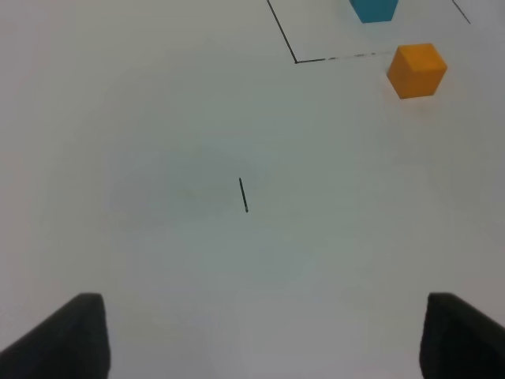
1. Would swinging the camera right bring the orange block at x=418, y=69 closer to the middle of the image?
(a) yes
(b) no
a
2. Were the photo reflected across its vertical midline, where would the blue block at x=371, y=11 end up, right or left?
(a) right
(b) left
b
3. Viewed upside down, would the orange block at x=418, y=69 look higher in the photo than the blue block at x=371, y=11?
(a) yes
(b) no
a
